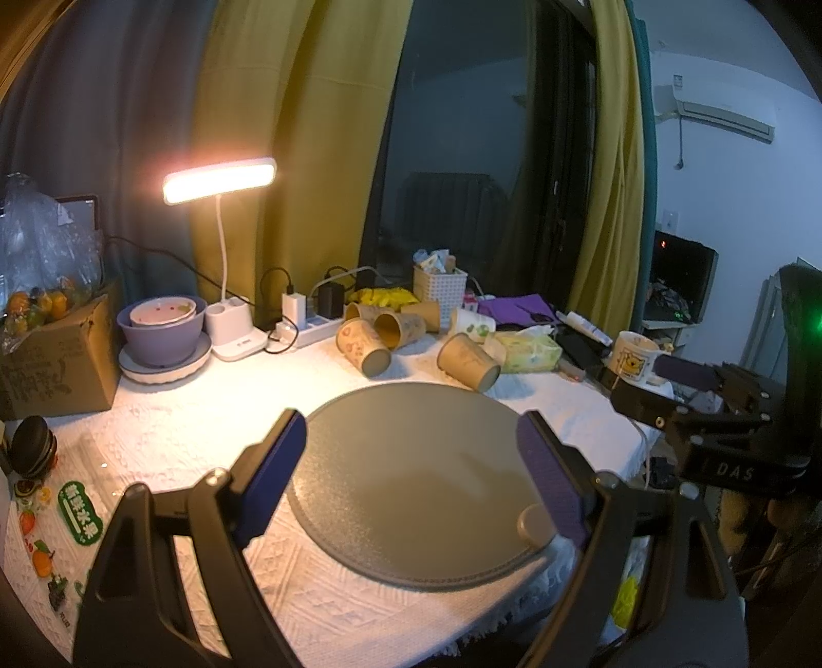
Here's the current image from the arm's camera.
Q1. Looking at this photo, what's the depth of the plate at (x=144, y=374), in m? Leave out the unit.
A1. 0.331

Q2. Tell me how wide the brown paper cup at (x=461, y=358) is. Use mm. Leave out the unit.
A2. 60

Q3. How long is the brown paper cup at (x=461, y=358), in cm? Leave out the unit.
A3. 9.7

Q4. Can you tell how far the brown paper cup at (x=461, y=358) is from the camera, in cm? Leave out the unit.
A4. 46.3

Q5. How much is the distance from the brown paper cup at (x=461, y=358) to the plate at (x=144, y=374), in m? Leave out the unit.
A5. 0.478

